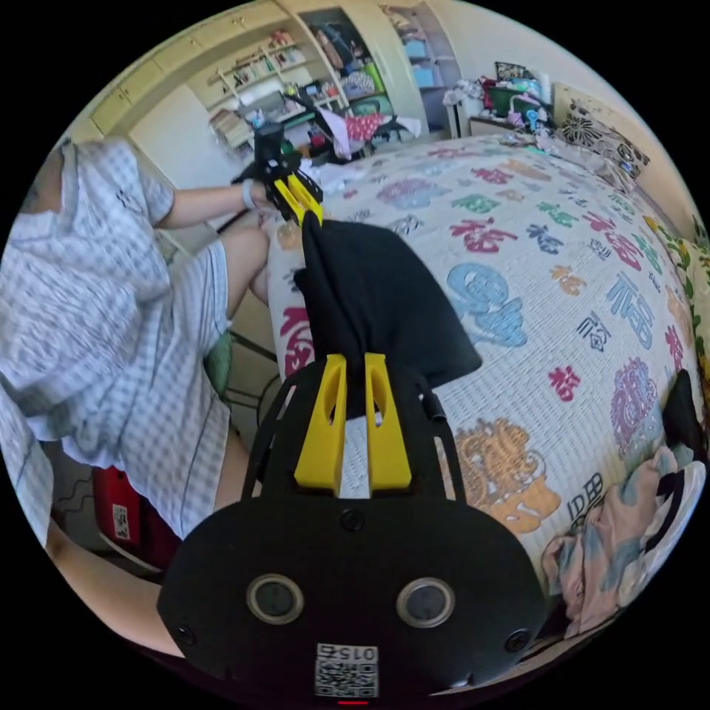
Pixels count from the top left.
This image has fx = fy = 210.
distance between the point at [282, 356] and the point at [340, 521] (centimeters)	29.3
estimated depth of the point at [304, 460] (centimeters)	6.4
the point at [293, 231] depth (centimeters)	45.2
